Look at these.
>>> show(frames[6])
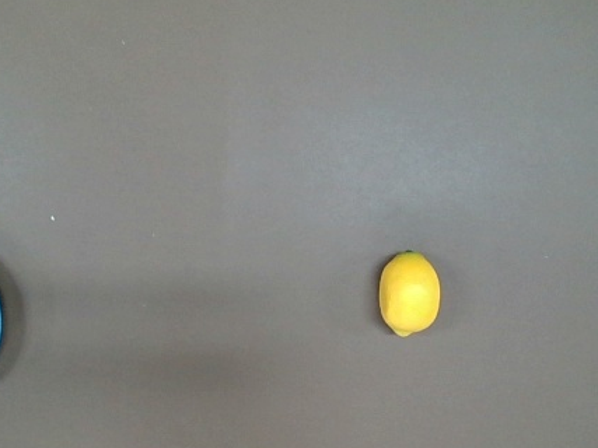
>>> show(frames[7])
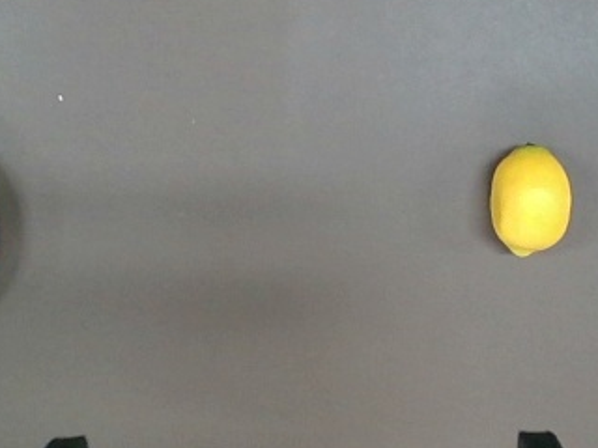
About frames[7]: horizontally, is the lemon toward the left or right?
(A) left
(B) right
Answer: (B) right
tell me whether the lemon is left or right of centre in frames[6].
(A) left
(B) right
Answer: (B) right
